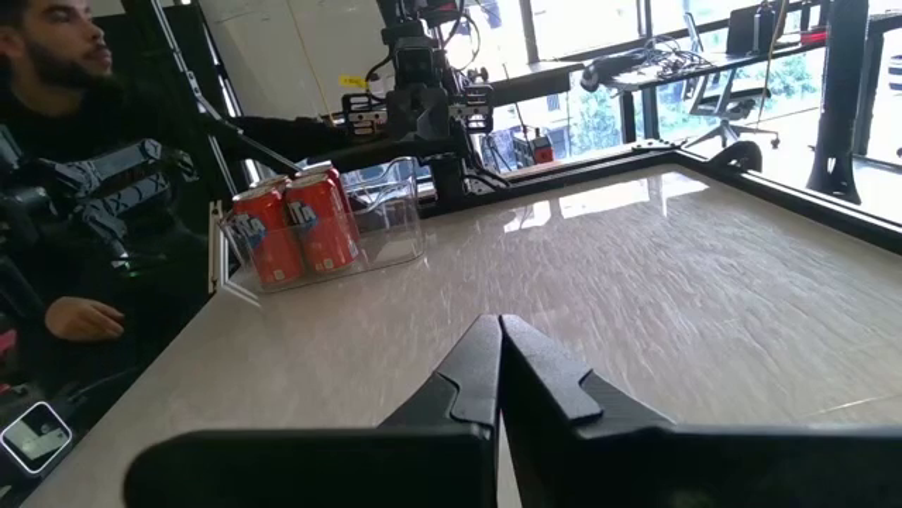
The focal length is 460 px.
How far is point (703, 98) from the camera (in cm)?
297.9
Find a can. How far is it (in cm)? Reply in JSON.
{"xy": [261, 223], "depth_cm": 58.6}
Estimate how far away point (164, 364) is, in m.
0.494
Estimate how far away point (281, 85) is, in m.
3.143
